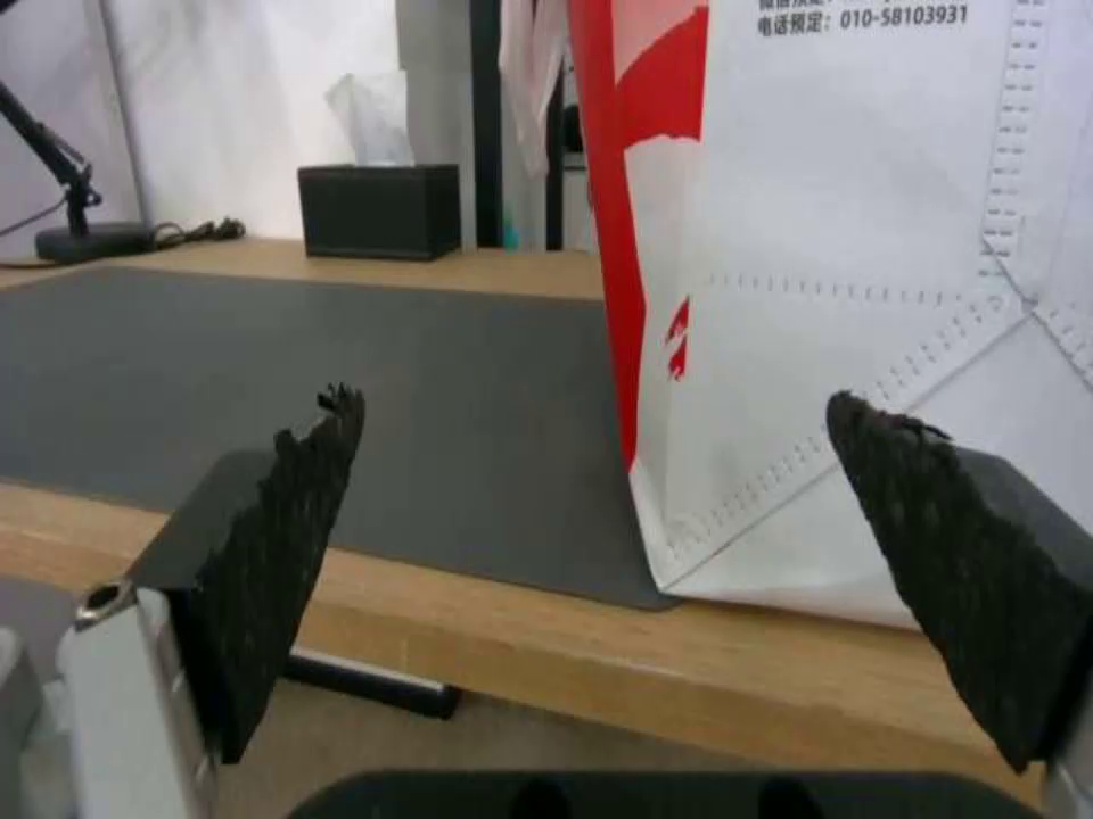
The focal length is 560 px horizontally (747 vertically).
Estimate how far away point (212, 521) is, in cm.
8.3
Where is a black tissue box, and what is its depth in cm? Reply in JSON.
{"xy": [362, 212], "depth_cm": 79.0}
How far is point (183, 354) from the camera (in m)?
0.49
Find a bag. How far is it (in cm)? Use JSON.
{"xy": [844, 189], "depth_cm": 19.1}
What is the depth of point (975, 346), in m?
0.19
